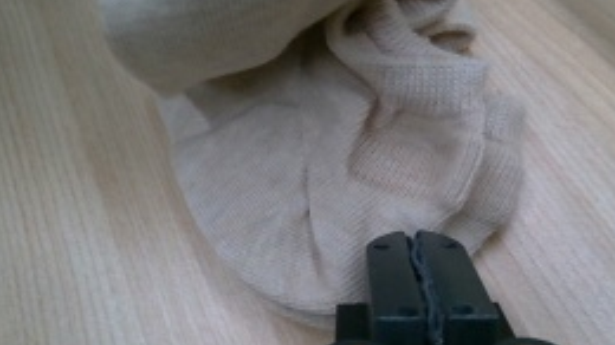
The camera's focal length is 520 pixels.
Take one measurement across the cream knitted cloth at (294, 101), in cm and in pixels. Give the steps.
True size ≈ 8.5 cm
Edge pixels: (173, 159), (465, 20)
Apparent size = √((465 − 173)² + (159 − 20)²) = 323 px
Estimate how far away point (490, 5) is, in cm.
14.9
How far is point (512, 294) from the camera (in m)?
0.112
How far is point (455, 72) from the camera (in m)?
0.110
